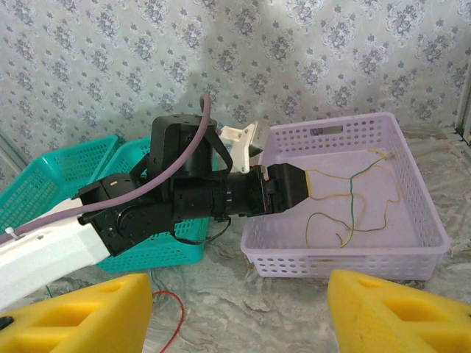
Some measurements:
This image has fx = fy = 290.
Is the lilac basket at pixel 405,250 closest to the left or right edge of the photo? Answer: right
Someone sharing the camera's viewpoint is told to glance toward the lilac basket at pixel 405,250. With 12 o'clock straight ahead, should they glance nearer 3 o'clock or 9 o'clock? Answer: 3 o'clock
